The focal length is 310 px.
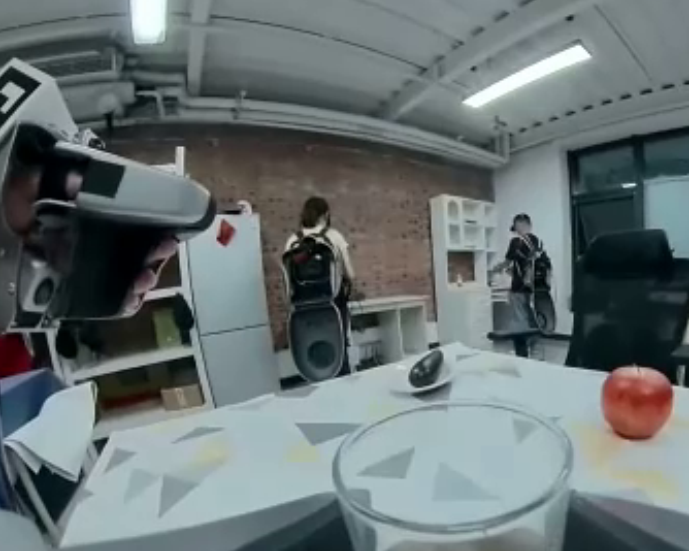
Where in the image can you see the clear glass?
(454, 541)

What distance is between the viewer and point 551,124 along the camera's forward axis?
130.16 inches

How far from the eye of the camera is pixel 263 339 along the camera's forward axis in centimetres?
250.6

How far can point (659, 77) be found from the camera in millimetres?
1878

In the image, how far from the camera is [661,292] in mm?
701

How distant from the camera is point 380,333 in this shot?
11.205ft

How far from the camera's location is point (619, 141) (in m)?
2.822

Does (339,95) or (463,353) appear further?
(339,95)

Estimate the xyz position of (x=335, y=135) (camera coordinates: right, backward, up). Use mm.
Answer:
(-156, -3527, 1540)

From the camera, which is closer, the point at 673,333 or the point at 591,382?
the point at 591,382

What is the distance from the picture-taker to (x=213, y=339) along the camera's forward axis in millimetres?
2360

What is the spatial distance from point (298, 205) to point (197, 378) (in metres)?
1.859

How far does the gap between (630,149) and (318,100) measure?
364.5 centimetres

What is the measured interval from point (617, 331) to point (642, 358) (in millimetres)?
139

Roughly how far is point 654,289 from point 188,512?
51.29 inches

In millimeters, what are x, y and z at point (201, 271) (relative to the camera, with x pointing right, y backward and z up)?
(-1045, -2373, 52)

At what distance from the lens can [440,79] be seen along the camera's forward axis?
8.506ft
